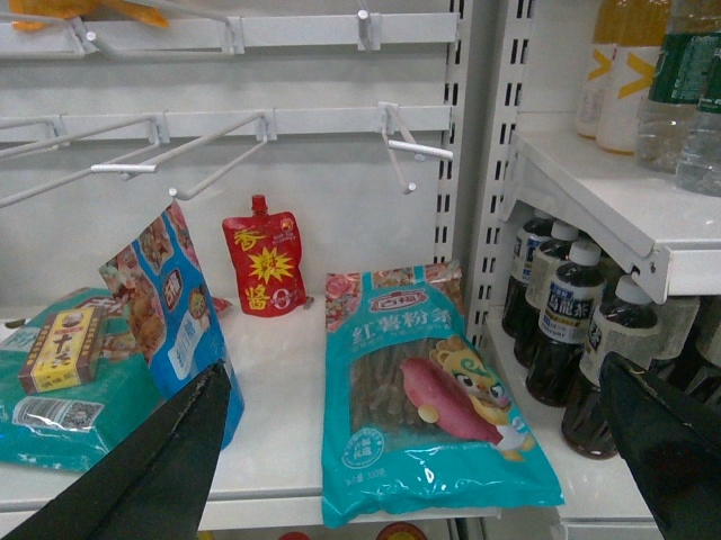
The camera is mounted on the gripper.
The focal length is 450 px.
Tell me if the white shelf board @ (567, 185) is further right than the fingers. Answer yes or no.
Yes
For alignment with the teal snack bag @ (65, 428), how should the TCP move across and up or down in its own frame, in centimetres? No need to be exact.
28 cm to the left / 25 cm down
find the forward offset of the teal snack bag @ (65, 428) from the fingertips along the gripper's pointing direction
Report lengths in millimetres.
Roughly 207 mm
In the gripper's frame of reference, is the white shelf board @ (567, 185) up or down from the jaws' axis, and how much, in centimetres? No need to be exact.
7 cm down
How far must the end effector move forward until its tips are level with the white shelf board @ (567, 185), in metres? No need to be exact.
Roughly 0.33 m
